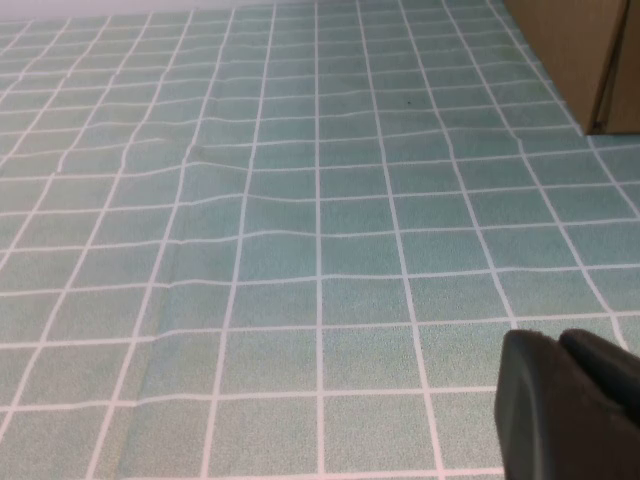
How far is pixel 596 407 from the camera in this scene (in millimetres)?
88

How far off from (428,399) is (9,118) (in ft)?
1.493

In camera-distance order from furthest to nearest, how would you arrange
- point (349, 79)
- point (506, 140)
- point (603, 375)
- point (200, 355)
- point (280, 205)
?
point (349, 79), point (506, 140), point (280, 205), point (200, 355), point (603, 375)

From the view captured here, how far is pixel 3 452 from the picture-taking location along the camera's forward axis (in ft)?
0.879

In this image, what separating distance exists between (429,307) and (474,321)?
0.078ft

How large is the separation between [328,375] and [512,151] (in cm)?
23.7

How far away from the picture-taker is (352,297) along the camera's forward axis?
0.329 m

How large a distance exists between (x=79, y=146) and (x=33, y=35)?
31.3 cm

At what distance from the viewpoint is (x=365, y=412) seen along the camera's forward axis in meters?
0.270

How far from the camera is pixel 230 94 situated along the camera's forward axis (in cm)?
54.6

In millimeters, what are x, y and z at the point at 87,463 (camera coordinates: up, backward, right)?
(-93, -261, -99)

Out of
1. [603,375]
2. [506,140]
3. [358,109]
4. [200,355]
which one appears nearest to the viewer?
[603,375]

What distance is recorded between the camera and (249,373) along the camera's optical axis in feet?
0.959

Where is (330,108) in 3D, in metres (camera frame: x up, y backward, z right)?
(0.115, -0.510, 0.007)

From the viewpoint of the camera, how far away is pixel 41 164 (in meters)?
0.470

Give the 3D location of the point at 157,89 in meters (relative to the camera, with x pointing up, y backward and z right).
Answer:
(0.145, -0.565, -0.152)

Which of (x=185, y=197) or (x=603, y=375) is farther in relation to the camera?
(x=185, y=197)

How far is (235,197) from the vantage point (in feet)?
1.358

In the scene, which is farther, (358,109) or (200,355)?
(358,109)

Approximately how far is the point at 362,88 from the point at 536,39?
0.170m

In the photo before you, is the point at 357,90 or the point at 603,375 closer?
the point at 603,375

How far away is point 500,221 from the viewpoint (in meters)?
0.373

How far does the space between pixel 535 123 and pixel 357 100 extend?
0.477 ft
